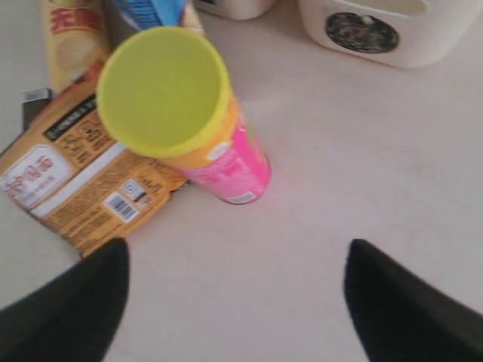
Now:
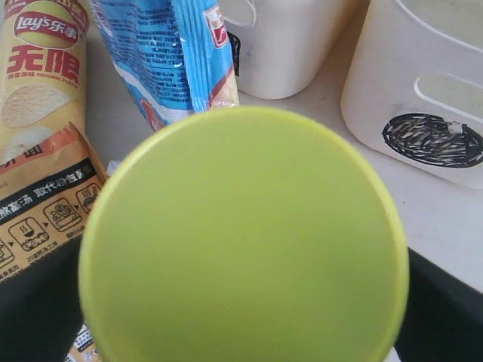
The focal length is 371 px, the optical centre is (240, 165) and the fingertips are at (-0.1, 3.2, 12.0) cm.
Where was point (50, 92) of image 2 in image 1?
[82, 41]
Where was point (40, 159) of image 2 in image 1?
[85, 84]
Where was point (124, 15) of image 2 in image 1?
out of view
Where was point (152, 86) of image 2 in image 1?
[139, 24]
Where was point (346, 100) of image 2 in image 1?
[300, 11]
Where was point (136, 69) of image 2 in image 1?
[129, 13]
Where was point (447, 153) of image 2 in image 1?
[373, 41]
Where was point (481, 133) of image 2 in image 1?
[383, 20]
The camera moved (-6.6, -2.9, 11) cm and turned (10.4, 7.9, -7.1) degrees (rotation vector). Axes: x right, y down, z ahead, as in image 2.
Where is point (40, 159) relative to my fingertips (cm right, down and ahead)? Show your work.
Match in image 1: (85, 84)
Lens distortion: small
Corrected for the turn = (85, 84) rotated by (-10.4, -7.9, 7.1) degrees = (34, 127)
Shift in y = 127 - 159 = -32 px
Pixels from centre = 127 - 165 = -38 px
Depth = (focal length * move down - pixels from centre * move ahead) / shift = (371 * (-2.9) - (-38) * 11) / (-32) = (-1075.9 - (-418)) / (-32) = -657.9 / (-32) = 20.6 cm
Right of the camera: about -10.9 cm
Down from the camera: about -0.3 cm
From the fingertips = (right, down, depth) - fingertips = (-10.9, -0.3, 20.6) - (-0.1, 3.2, 12.0) = (-10.8, -3.5, 8.6) cm
Is that point where the fingertips would close? no
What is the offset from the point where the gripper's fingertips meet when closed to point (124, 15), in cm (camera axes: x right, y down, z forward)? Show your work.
Match in image 1: out of view, so can't triangulate
Depth: about 20.1 cm
Right of the camera: about -6.2 cm
Down from the camera: about -8.0 cm
From the fingertips = (right, down, depth) - fingertips = (-6.2, -8.0, 20.1) - (-0.1, 3.2, 12.0) = (-6.1, -11.2, 8.1) cm
Is that point where the fingertips would close? no
